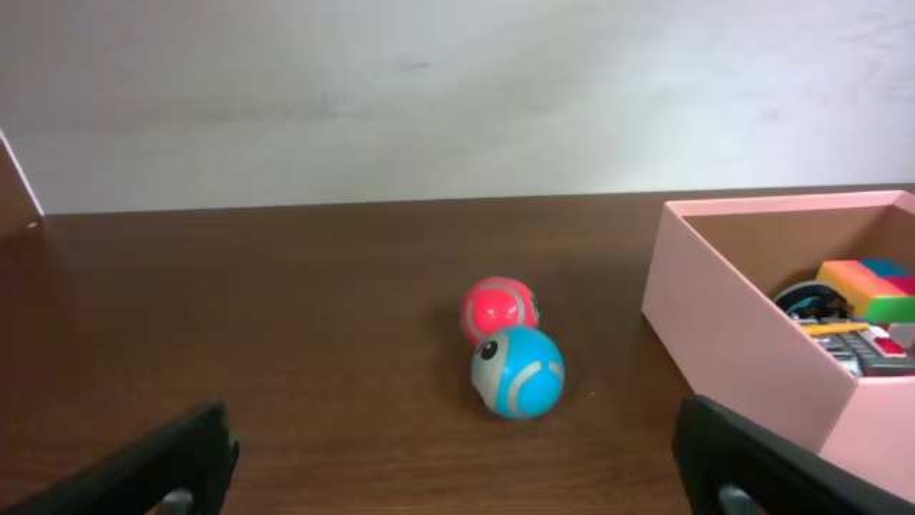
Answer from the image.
Query: What distance lies between the multicoloured cube @ column 872, row 281 and the tips of the gripper? (in centimeters) Just the number.
Result: 39.6
Query: What distance lies between the red ball @ column 501, row 302 and the tips of the gripper? (in centimeters) Just the number.
Result: 23.7
Query: What distance lies between the blue ball @ column 516, row 369 and the tips of the gripper? (in centimeters) Just the number.
Result: 18.6
